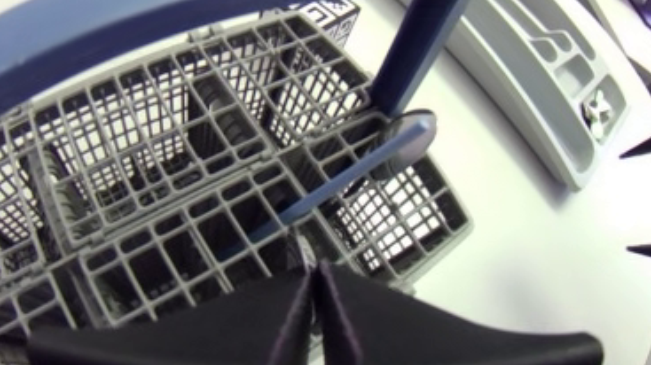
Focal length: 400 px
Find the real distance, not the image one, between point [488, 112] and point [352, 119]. Roughly 27.7 centimetres
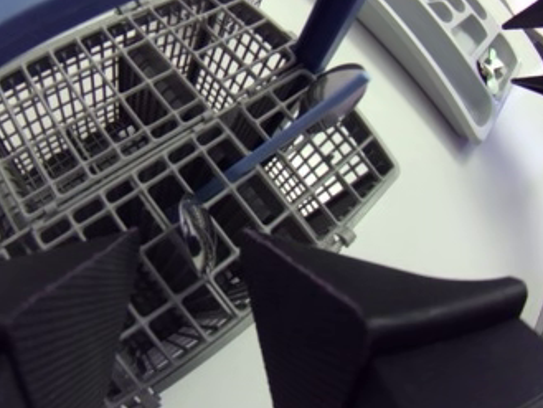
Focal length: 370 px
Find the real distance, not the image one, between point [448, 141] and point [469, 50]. Roughly 19.1 centimetres
